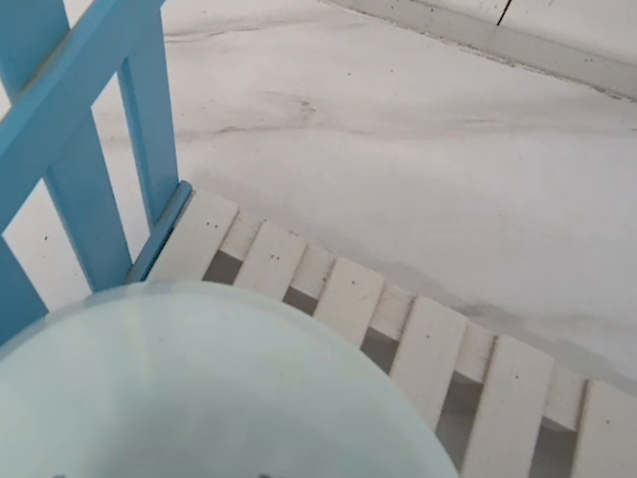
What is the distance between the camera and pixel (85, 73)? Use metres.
Approx. 0.142 m.

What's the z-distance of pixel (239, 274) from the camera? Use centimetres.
Approx. 26.8 cm.

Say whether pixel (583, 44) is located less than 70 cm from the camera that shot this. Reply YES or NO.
YES.

